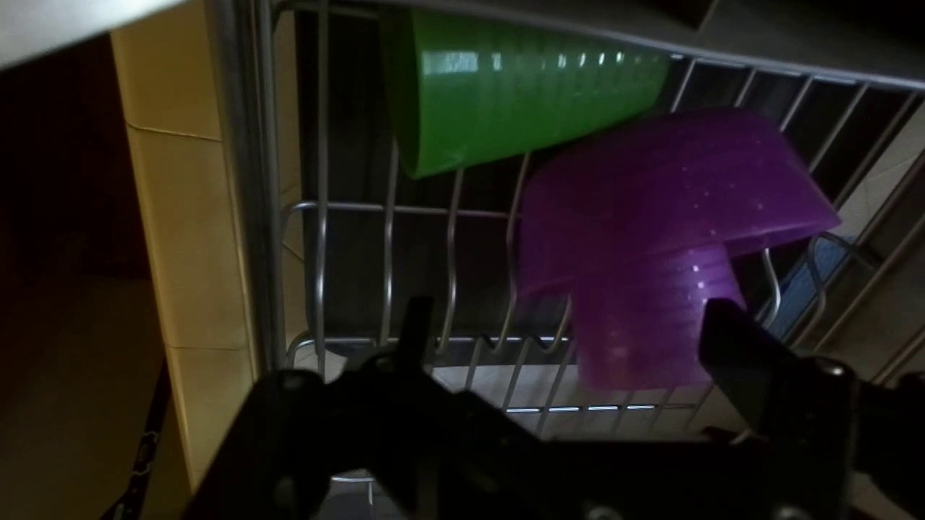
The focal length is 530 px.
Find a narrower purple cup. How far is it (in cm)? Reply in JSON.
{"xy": [644, 333], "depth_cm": 20.3}
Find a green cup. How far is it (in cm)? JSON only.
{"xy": [535, 93], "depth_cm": 15.3}
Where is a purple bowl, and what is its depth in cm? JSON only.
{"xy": [665, 188], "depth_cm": 17.0}
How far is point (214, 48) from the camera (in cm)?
12.5
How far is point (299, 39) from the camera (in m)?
0.20
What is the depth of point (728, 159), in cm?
16.8
